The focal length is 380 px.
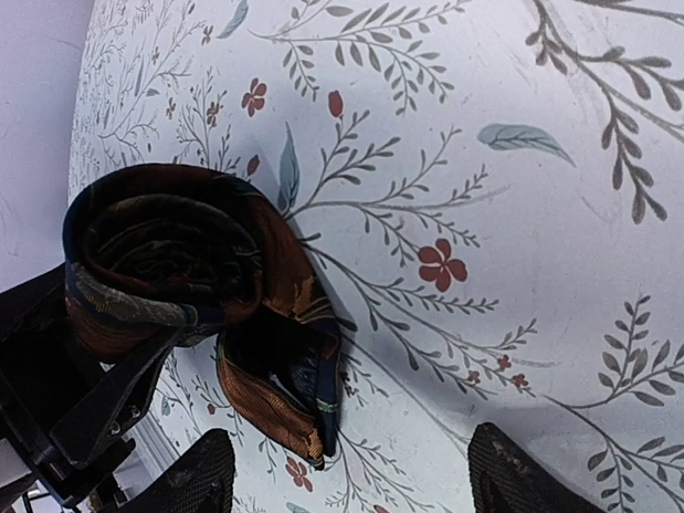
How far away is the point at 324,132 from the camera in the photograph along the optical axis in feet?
0.40

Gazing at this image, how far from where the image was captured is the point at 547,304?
8.0 centimetres

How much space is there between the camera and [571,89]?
0.07 m

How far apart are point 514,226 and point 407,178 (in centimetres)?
3.3

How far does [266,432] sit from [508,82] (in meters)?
0.16

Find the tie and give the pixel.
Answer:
[174, 265]

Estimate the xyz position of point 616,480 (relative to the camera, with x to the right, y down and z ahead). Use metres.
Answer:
(0.071, 0.058, 0.068)

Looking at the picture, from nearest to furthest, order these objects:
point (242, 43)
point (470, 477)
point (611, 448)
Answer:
point (611, 448) < point (470, 477) < point (242, 43)

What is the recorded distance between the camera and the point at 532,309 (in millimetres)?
83

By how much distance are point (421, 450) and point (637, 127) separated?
0.358ft

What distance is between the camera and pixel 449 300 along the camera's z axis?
99mm

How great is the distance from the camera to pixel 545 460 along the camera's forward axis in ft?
0.27

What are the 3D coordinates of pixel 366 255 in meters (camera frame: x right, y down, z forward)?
(0.007, 0.000, 0.116)

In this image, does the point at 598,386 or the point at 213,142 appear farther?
the point at 213,142

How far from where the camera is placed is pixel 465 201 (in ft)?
0.30

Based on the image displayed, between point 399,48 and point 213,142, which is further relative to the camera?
point 213,142

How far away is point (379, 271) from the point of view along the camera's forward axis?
113mm

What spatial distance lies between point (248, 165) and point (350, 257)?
0.215 ft
